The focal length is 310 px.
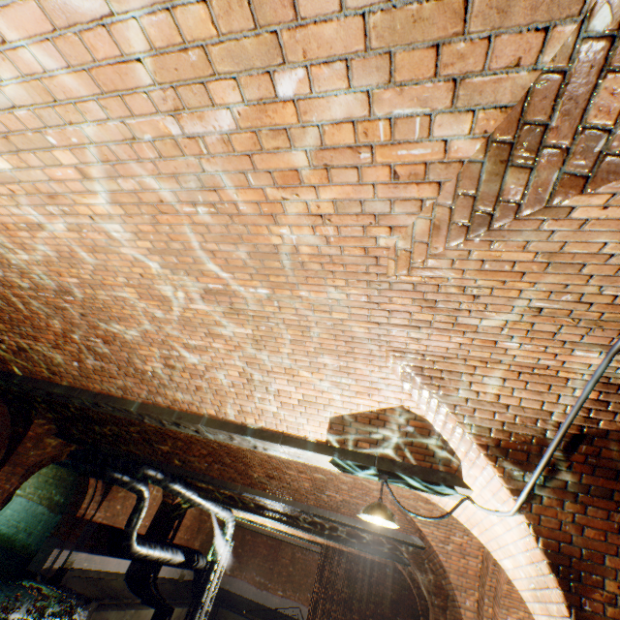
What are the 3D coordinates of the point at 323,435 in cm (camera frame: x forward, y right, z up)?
(392, 17, -159)

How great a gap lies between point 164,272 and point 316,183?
1.77 metres

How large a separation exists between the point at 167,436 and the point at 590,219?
904 centimetres

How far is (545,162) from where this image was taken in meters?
1.19

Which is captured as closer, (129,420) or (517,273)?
(517,273)

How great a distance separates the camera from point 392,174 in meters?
1.50

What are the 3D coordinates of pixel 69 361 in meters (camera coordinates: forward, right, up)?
(4.90, -3.80, -0.82)

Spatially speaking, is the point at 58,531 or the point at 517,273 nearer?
the point at 517,273

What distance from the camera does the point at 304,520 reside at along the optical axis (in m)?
11.6

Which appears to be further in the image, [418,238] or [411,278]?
[411,278]

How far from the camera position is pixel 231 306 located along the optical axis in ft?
9.46

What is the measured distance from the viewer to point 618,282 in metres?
1.66

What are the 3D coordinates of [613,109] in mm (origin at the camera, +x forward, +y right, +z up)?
(986, 966, 636)

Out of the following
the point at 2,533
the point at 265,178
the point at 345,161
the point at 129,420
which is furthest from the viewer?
the point at 2,533

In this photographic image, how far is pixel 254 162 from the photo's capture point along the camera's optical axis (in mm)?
1626

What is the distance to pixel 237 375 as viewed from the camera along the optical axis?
12.2ft

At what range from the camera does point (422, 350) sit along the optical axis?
259 centimetres

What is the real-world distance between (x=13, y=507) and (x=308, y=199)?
21.0 metres

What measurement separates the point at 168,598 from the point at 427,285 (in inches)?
913

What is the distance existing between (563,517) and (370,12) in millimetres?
3794

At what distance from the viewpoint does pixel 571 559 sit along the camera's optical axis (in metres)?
2.64

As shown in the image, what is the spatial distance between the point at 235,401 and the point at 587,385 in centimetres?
356

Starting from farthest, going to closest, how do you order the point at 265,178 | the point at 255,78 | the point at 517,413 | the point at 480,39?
the point at 517,413
the point at 265,178
the point at 255,78
the point at 480,39
